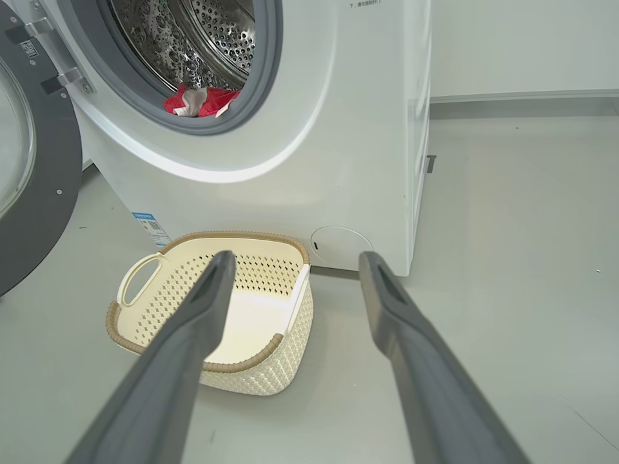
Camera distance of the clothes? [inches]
20.3 inches
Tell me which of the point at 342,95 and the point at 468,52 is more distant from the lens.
the point at 468,52
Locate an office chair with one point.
can't see any office chair
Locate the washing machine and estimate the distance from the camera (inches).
324,128, 16.4 inches
